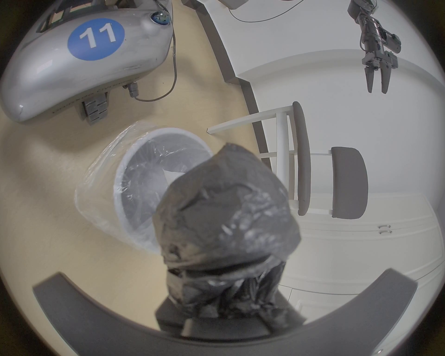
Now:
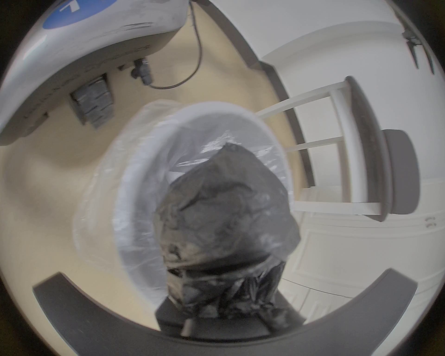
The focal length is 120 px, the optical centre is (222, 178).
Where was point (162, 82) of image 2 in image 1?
[145, 96]
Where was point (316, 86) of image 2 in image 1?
[283, 104]
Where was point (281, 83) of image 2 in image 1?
[253, 98]
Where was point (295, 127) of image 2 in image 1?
[261, 138]
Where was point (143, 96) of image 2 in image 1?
[130, 103]
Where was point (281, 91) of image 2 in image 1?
[252, 104]
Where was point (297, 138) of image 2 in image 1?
[259, 147]
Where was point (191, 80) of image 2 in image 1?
[170, 92]
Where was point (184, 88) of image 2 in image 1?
[162, 99]
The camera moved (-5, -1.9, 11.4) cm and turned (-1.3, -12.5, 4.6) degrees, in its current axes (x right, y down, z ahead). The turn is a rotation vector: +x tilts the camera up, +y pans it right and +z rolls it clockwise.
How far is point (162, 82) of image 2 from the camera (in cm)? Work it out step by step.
Match in image 1: (145, 96)
Lens distortion: too large to triangulate
Depth by eye ≈ 27.4 cm
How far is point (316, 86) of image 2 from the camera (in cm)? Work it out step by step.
Match in image 1: (283, 104)
Lens distortion: too large to triangulate
Depth by eye ≈ 58.7 cm
